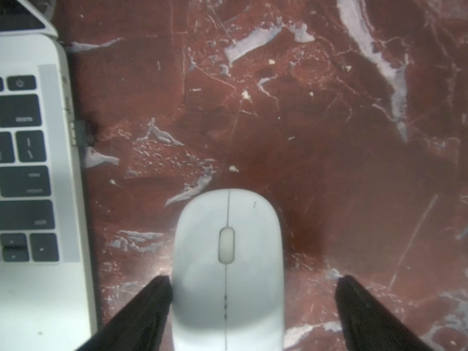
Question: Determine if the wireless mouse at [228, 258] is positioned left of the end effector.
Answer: yes

